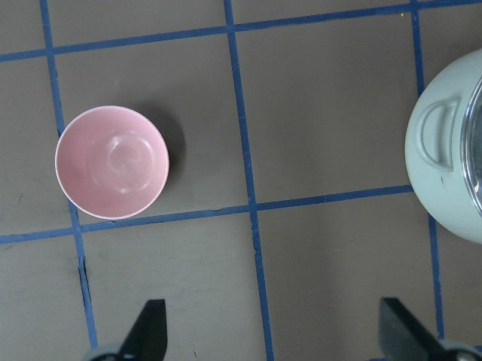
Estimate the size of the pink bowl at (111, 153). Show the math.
Physical size ≈ 13.4 cm
Edges: (71, 122), (152, 202)
Size in pixels = √((152 − 71)² + (202 − 122)²) = 114 px
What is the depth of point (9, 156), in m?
0.467
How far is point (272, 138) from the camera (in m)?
0.466
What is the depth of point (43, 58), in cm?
45.9
